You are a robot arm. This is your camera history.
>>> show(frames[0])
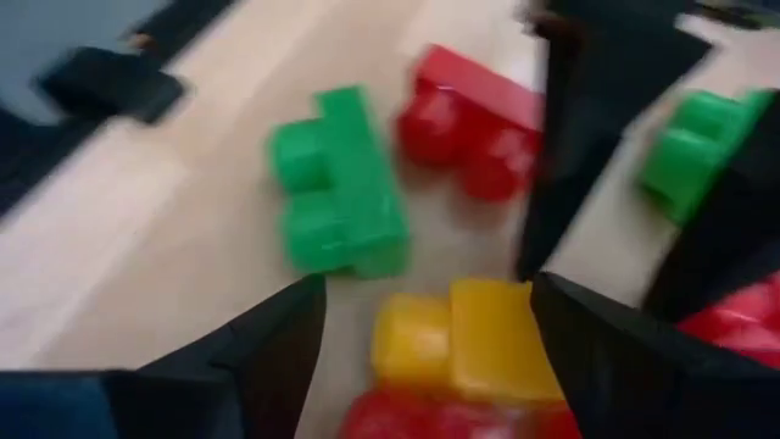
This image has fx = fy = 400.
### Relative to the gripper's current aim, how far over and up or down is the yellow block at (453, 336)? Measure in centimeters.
right by 0.5 cm, down by 0.9 cm

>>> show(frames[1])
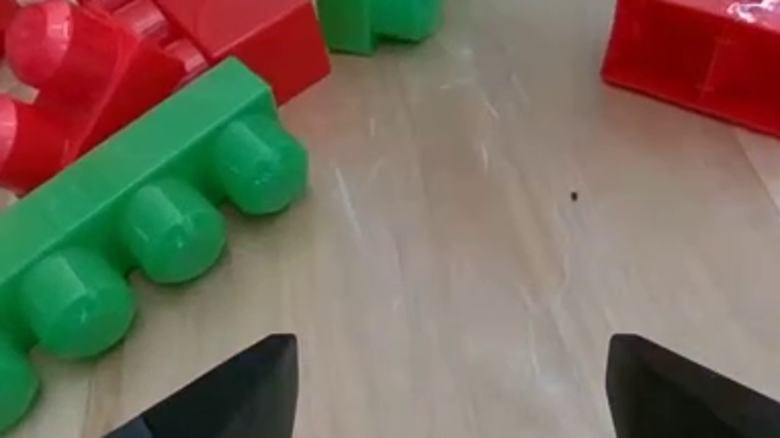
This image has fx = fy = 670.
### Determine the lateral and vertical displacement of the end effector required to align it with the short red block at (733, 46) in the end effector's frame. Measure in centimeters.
right by 8.7 cm, up by 4.3 cm

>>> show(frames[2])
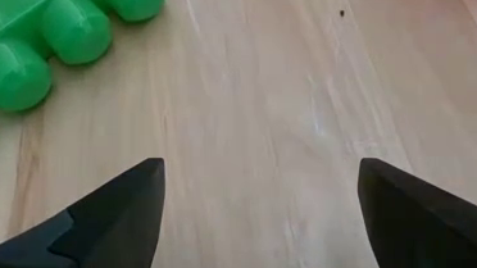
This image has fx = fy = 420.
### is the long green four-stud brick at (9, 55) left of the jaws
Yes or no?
yes

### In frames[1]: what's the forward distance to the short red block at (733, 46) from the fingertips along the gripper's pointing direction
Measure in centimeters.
about 10.1 cm

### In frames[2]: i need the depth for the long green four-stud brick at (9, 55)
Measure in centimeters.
about 16.5 cm

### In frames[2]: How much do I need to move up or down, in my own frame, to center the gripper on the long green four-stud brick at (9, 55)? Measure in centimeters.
up by 1.5 cm

